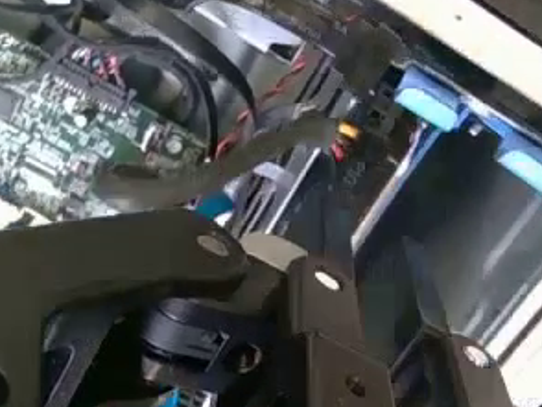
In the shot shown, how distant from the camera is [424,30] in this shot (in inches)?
6.44

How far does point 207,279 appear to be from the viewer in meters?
0.106

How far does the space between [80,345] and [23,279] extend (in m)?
0.012

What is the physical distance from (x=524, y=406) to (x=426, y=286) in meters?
0.287

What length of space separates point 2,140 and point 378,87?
8.09 inches

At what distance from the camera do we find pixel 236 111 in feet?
1.058

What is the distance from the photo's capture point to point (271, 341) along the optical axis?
0.354 feet

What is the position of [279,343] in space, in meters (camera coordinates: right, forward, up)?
(0.001, 0.105, -0.020)

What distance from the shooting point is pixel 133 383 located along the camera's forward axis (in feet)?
0.333

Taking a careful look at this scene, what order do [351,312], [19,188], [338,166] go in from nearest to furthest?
[351,312] → [338,166] → [19,188]

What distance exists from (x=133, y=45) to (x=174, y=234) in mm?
211

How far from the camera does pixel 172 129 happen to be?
0.326 meters

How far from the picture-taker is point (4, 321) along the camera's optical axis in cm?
7.9

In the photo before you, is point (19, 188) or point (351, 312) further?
point (19, 188)

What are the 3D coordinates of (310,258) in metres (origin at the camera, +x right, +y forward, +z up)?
(0.007, 0.122, -0.009)

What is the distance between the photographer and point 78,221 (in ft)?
0.334

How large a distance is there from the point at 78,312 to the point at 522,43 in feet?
0.385

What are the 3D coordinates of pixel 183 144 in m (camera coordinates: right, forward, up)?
(-0.038, 0.328, 0.025)

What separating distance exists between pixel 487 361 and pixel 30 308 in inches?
2.98

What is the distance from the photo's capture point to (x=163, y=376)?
0.104 metres

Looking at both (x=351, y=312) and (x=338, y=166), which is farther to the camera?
(x=338, y=166)

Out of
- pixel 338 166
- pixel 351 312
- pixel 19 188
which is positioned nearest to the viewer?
pixel 351 312
